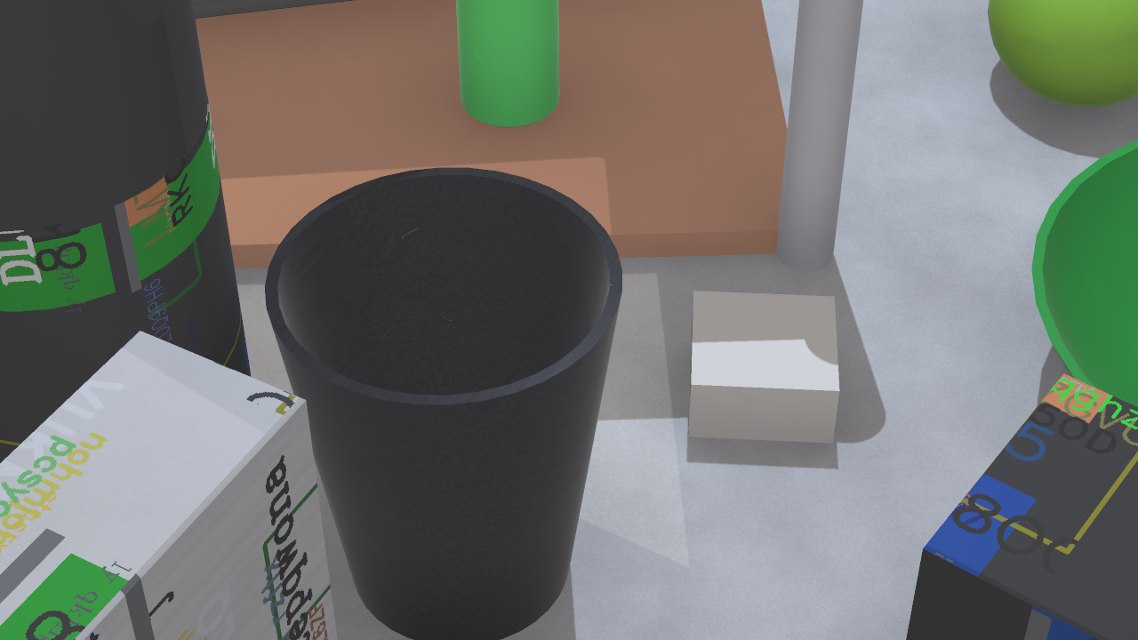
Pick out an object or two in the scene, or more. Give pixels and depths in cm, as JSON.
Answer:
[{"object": "block", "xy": [763, 367], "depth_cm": 55.0}]

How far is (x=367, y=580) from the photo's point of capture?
49.7cm

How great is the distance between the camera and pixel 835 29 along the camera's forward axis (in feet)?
1.805

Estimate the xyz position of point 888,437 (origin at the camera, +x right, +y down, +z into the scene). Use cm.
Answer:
(9.1, 3.3, 55.9)

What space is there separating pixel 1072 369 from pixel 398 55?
26.9 cm

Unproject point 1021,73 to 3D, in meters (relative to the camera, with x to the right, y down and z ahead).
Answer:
(0.151, -0.082, 0.656)

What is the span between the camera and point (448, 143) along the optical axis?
644 millimetres

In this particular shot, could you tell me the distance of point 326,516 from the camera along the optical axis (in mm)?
537

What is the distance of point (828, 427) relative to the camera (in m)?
0.553

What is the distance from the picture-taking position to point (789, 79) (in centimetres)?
68.6

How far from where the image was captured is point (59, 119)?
38.0cm

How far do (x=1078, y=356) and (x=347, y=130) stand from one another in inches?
9.78

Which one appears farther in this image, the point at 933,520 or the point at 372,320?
the point at 933,520

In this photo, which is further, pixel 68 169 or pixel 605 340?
pixel 605 340

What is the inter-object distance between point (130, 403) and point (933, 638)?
199 millimetres

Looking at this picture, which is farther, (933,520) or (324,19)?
(324,19)

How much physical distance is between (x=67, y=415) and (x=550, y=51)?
329mm

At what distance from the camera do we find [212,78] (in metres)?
0.670
